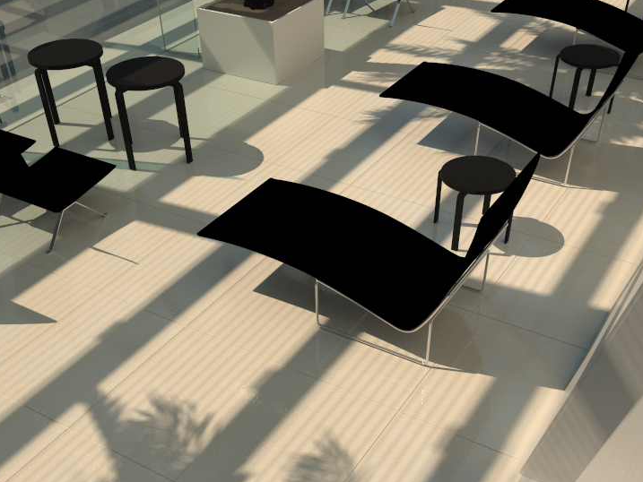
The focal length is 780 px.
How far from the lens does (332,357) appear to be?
5.08 m

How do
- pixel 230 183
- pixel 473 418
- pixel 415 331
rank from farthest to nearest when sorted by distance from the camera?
pixel 230 183 → pixel 415 331 → pixel 473 418

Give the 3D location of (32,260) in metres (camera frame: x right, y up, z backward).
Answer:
(-2.24, -0.15, -6.10)

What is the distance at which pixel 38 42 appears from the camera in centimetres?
814

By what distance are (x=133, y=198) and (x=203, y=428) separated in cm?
291

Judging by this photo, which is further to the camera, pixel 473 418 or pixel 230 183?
pixel 230 183

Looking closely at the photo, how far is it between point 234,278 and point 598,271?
2.68 m

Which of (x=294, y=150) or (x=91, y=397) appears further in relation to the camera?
(x=294, y=150)

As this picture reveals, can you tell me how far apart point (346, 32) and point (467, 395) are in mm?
6447

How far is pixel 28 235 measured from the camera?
6413 mm

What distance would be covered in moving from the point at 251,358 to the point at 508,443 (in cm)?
173

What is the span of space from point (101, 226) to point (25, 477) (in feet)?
8.81

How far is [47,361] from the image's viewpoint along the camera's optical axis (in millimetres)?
5087

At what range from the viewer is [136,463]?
4.32 meters

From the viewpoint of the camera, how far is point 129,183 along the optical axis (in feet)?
23.3

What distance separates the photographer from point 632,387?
3.57 m

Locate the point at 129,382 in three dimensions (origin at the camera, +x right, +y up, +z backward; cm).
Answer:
(-123, -89, -490)

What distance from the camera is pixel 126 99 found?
8631 mm

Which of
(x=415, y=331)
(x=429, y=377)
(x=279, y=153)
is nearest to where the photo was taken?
(x=429, y=377)

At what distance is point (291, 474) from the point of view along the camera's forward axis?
4232 millimetres

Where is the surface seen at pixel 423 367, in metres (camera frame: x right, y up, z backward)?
(0.66, -0.81, -4.97)

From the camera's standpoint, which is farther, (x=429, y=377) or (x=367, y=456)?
(x=429, y=377)

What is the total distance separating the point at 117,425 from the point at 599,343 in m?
2.77
